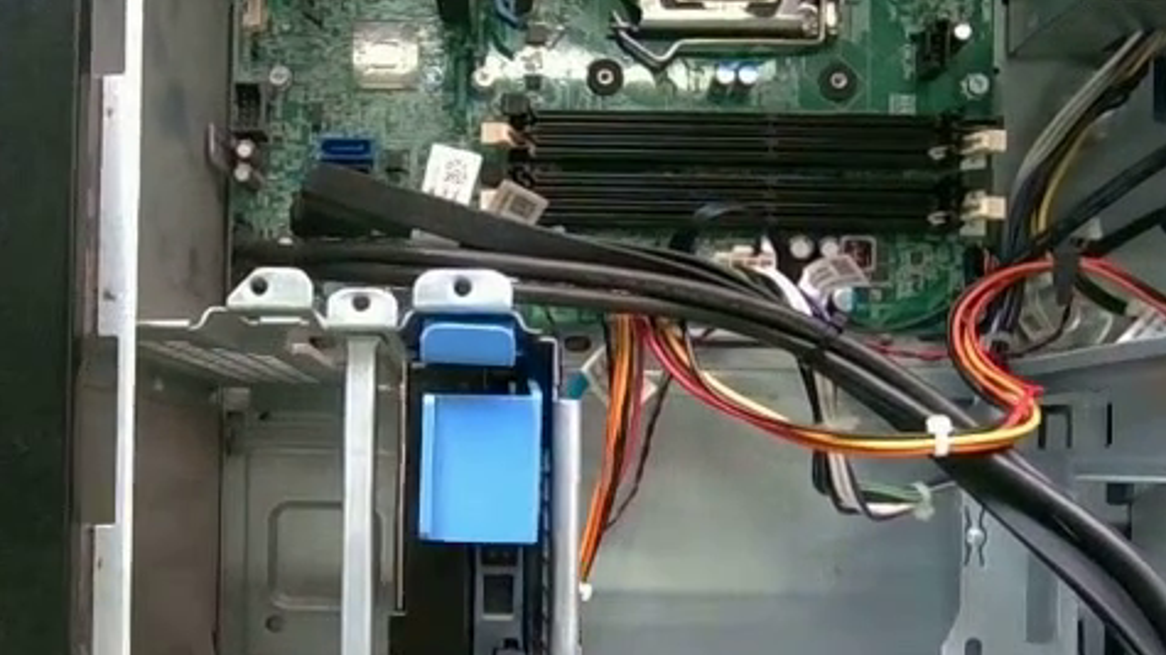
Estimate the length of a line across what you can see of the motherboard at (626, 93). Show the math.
Physical size ≈ 24.2 cm
Edge pixels: (236, 93), (995, 93)
Apparent size = 995 - 236 = 759 px
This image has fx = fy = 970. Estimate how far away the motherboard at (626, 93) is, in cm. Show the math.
Distance from the camera = focal length · physical size / apparent size = 970 · 24.2 / 759 = 30.9 cm
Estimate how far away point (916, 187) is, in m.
0.303
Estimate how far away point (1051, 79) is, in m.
0.316
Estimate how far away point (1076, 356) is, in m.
0.257
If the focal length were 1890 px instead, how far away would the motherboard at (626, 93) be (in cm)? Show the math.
Distance from the camera = focal length · physical size / apparent size = 1890 · 24.2 / 759 = 60.3 cm
